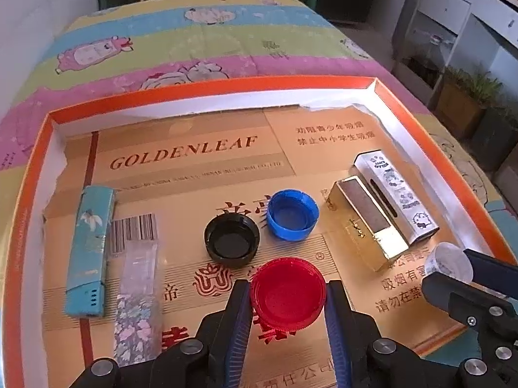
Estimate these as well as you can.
For this image, determine the depth of the red cap located at [288, 295]. Roughly is fine.
5in.

closer one? the blue cap located at [293, 214] / the orange-rimmed tray
The blue cap.

For a 1.7in opening, is the black cap located at [231, 240] narrow enough? Return a boolean.
True

From where the camera stands, is the white tin or the light blue case closer?
The light blue case.

Determine the distance from the red cap located at [288, 295] to the gold box located at [370, 225]. Roughly is fine.
3in.

Is the blue cap located at [293, 214] more than 3in wide, edge to edge? Return a boolean.
False

